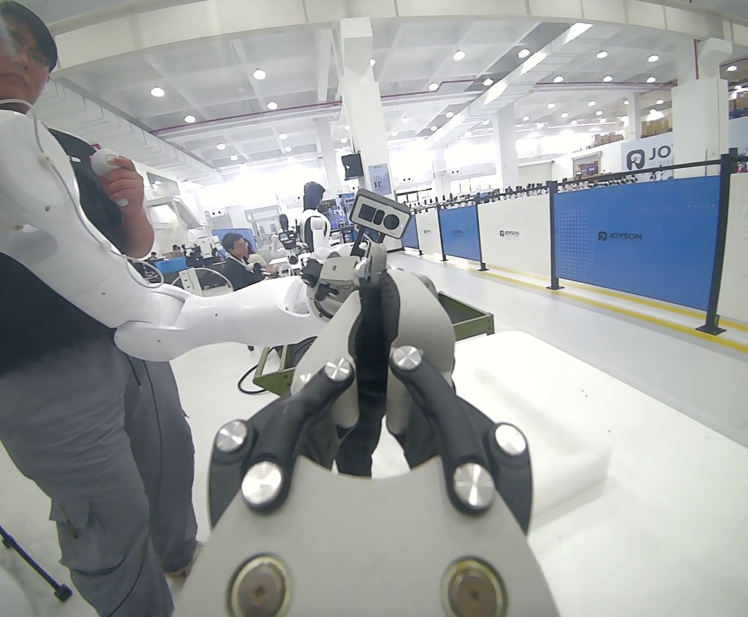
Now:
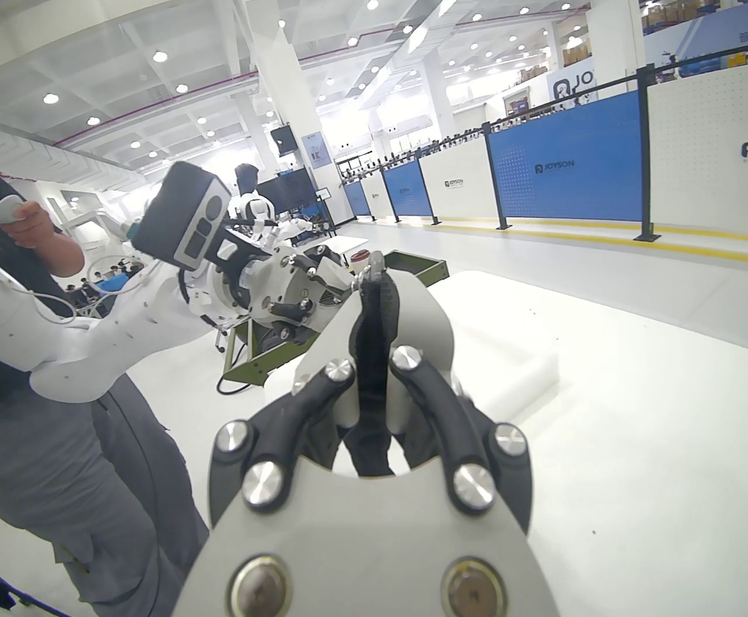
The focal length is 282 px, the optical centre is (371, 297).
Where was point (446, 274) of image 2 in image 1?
[491, 330]
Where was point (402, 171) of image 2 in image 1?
[458, 213]
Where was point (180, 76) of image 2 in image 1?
[273, 94]
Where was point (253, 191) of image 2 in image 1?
[316, 208]
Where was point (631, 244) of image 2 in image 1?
[691, 333]
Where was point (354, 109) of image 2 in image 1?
[422, 148]
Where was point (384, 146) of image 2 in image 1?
[444, 186]
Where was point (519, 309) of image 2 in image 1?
[570, 387]
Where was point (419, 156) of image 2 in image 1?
[477, 202]
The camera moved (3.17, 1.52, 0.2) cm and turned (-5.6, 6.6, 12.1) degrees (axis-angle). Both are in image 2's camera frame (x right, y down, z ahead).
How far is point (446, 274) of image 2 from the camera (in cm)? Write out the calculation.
In image 1: (491, 330)
Lens distortion: small
With the camera's turn undone = (491, 330) rotated by (5.6, -6.6, -12.1) degrees = (455, 280)
Disparity in x = 455 - 446 = 9 px, too small to triangulate
Estimated depth ~ 91.2 cm
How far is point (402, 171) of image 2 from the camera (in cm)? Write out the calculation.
In image 1: (458, 213)
Lens distortion: small
With the camera's turn undone = (458, 213) rotated by (5.6, -6.6, -12.1) degrees = (404, 171)
Disparity in x = 404 - 402 = 2 px, too small to triangulate
Estimated depth ~ 432.8 cm
